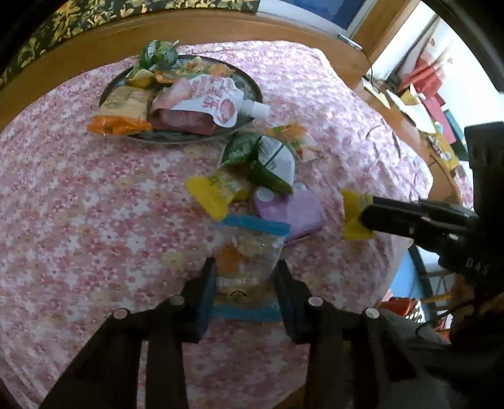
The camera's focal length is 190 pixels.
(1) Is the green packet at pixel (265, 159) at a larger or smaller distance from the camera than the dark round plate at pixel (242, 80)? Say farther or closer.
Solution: Closer.
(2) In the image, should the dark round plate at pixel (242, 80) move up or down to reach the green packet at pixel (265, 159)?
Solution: Down.
